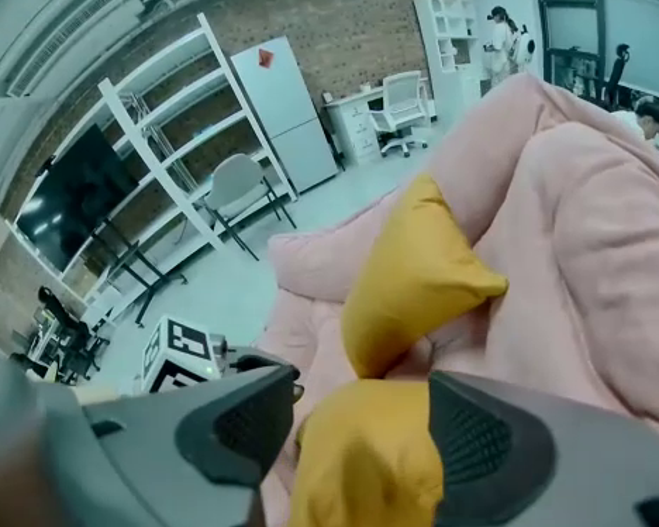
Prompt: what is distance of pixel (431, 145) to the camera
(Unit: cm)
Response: Looking through the camera, pixel (431, 145) is about 211.8 cm away.

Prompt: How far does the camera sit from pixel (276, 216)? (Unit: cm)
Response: Pixel (276, 216) appears at a camera distance of 220.9 cm.

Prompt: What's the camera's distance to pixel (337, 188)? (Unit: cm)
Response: Relative to the camera, pixel (337, 188) sits at a depth of 214.9 cm.

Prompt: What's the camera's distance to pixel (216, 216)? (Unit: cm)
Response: The camera is separated from pixel (216, 216) by 156.6 cm.

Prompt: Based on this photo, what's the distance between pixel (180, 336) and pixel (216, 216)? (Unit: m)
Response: The 3D distance between pixel (180, 336) and pixel (216, 216) comes to 1.585 m.

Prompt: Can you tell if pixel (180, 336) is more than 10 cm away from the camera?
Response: Yes.

